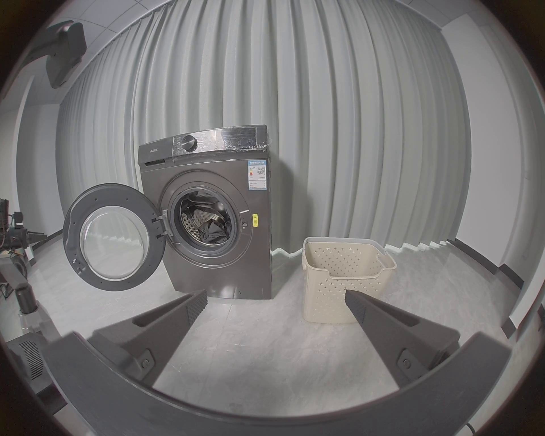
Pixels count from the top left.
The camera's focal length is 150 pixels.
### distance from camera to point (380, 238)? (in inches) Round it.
43 inches

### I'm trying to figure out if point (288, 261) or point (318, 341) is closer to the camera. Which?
Point (318, 341)

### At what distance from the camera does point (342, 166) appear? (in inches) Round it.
38 inches

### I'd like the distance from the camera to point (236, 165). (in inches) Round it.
20 inches

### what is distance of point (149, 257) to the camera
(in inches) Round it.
21 inches

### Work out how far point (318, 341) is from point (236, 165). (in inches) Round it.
32 inches

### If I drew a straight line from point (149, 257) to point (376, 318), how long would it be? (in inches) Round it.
31 inches

